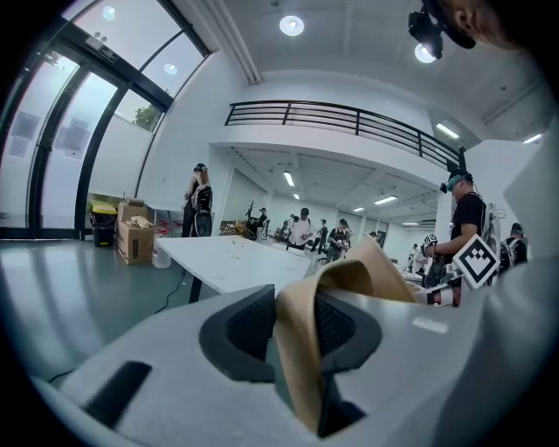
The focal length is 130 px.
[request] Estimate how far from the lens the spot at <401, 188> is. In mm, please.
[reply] 2923 mm
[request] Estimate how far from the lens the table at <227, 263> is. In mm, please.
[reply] 555 mm
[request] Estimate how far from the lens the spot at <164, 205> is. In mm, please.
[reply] 2068 mm
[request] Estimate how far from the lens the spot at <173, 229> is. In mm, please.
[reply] 1913 mm
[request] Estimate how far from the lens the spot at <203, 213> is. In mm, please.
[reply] 1902 mm
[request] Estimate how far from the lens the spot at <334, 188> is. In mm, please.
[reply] 4638 mm
